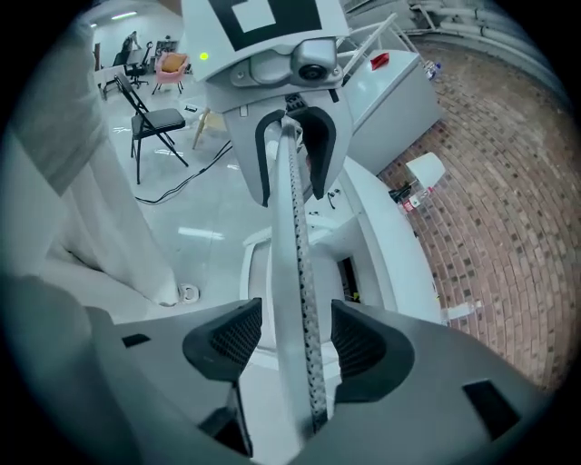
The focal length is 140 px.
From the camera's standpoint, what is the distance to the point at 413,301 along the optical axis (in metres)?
0.352

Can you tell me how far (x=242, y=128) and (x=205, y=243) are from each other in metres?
0.904

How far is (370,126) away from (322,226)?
75.0 cm

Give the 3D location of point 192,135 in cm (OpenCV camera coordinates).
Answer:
(-114.9, -111.3, 111.8)

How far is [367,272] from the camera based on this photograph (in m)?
0.868

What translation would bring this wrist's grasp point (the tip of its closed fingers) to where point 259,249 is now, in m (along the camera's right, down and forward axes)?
(-0.133, 0.006, 0.426)

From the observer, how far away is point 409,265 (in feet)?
1.475

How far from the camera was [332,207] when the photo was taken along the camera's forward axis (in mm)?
675

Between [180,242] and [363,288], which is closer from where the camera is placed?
[180,242]

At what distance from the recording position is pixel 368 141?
779mm

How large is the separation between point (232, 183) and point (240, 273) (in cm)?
79.0

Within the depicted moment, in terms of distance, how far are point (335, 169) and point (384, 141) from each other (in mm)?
1075

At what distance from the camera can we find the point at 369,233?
1.503 feet

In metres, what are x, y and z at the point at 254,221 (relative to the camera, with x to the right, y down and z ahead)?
(-0.316, -0.108, 1.063)

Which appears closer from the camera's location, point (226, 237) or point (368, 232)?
point (368, 232)

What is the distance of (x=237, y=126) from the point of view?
0.276ft

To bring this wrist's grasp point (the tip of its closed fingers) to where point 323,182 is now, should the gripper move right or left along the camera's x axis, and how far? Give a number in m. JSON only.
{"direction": "right", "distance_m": 0.039}

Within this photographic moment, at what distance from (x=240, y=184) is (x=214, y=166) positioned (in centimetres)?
32.3

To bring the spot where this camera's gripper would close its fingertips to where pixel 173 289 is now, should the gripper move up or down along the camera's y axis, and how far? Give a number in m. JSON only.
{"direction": "down", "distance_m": 0.250}

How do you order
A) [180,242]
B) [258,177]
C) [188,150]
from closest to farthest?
1. [258,177]
2. [180,242]
3. [188,150]

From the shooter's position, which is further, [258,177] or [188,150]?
[188,150]

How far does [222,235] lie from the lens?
88.3 centimetres

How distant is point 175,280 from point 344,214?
97.9 cm

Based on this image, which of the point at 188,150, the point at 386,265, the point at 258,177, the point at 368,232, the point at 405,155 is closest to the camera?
the point at 258,177

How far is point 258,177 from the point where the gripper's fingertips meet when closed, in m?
0.110

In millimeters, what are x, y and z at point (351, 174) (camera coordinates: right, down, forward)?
(258, -268, 556)

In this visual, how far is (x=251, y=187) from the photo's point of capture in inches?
4.92
